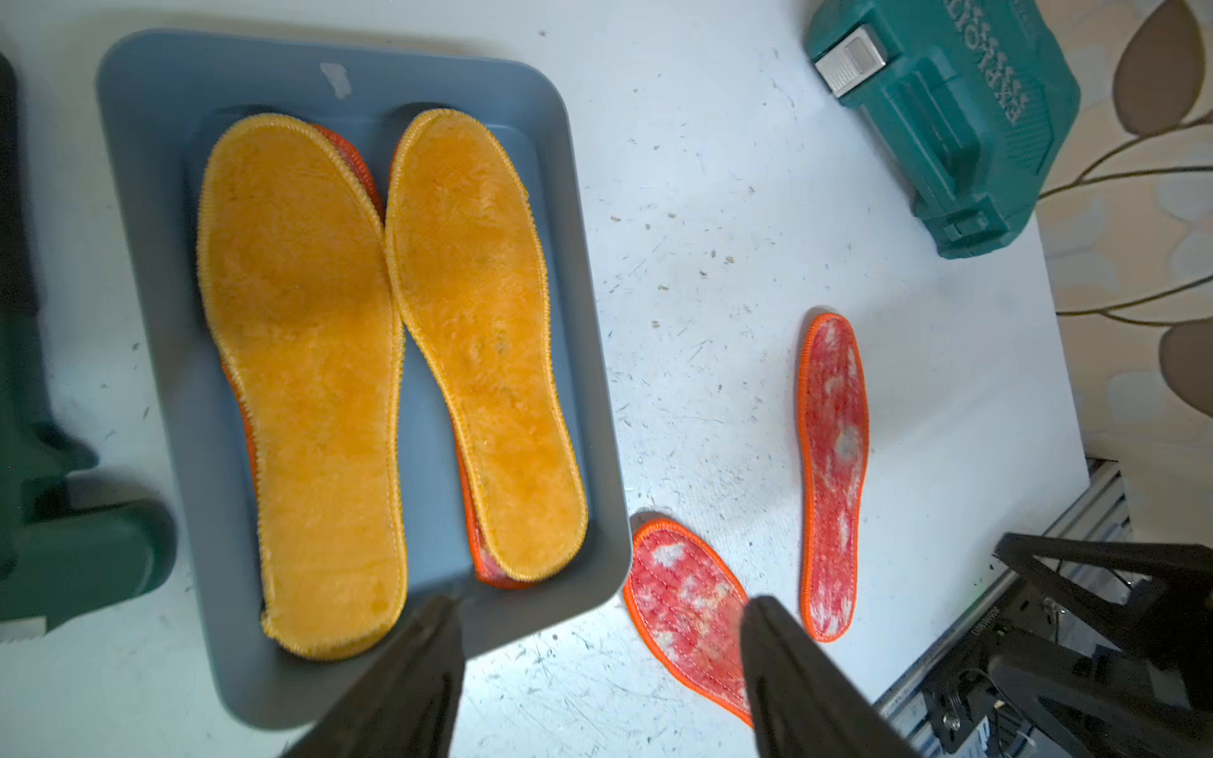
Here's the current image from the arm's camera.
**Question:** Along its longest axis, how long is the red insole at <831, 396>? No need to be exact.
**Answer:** 244 mm.

